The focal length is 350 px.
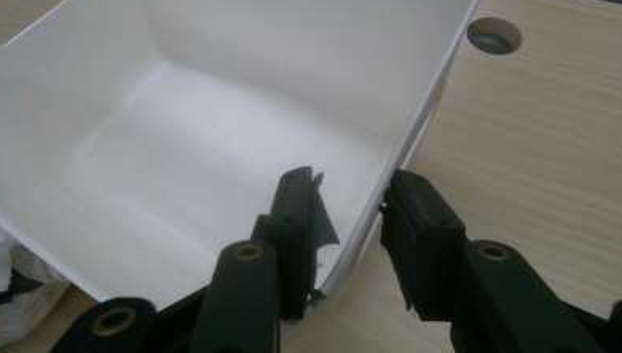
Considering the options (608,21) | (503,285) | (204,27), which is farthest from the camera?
(608,21)

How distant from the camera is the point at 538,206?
0.779 ft

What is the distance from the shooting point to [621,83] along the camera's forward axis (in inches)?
10.92

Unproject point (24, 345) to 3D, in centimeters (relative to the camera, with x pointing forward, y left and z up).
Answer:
(22.2, 17.9, -10.6)

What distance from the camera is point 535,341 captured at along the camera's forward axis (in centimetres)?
4.8

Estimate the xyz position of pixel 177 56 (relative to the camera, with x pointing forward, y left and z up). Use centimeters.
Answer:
(30.7, 11.7, 10.6)

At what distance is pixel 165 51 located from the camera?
1.016 ft

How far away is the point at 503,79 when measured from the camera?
0.289m

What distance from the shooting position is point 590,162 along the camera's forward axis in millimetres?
249

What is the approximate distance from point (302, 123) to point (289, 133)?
0.013 metres

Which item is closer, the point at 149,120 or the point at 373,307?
the point at 373,307

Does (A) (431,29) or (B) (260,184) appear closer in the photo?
(A) (431,29)

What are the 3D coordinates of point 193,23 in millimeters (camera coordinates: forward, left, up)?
(283, 95, 125)

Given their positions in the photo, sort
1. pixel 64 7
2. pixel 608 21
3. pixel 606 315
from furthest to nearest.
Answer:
pixel 608 21
pixel 64 7
pixel 606 315

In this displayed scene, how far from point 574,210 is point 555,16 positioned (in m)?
0.198

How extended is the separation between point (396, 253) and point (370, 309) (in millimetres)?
141

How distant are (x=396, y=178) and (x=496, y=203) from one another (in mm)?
178

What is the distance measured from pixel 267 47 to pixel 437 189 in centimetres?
16.8

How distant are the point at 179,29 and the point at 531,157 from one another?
0.300 metres

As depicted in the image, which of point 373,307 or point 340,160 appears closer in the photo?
point 373,307

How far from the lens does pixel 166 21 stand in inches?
11.53

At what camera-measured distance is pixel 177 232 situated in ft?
0.791

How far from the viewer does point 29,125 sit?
0.804 ft
